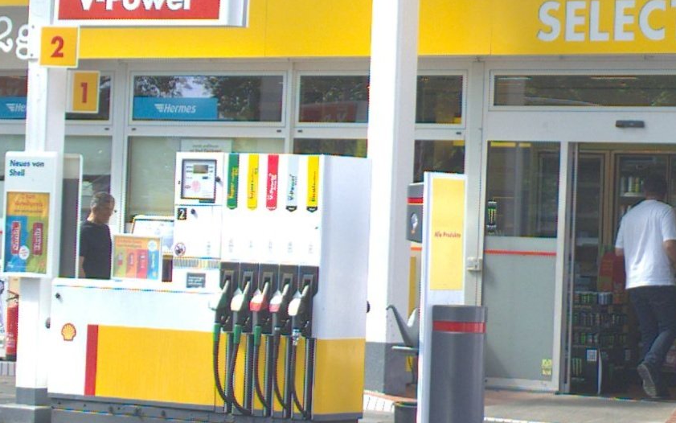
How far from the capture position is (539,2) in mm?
23088

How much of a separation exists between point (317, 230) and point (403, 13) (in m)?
5.30

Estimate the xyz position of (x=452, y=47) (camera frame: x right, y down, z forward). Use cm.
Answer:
(98, -140, 2354)

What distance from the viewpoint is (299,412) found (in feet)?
59.5

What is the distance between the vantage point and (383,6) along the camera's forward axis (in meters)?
24.1

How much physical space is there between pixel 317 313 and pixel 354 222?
25.1 inches

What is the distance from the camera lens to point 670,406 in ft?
72.8

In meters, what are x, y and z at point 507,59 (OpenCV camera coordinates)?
(1.45, -1.30, 23.64)

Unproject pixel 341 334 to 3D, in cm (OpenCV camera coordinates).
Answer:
(2, 79, 1794)

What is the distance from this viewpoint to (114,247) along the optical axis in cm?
2332

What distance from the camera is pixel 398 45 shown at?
23.1m

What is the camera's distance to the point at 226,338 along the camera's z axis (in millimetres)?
18539

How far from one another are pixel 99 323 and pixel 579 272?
5364mm

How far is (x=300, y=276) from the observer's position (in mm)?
18119

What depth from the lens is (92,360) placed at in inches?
756
